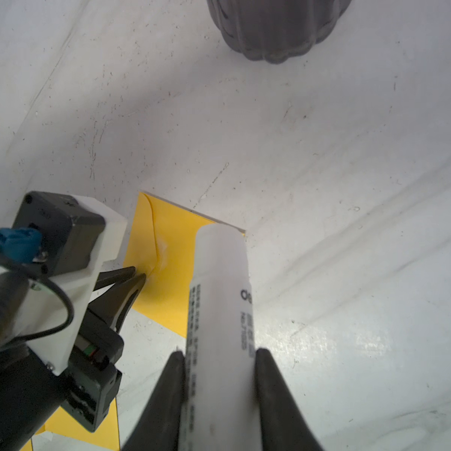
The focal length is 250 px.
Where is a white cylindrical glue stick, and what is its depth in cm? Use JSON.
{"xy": [220, 407], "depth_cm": 6.8}
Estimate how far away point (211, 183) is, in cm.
22.7
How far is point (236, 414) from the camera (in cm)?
6.5
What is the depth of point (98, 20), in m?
0.25
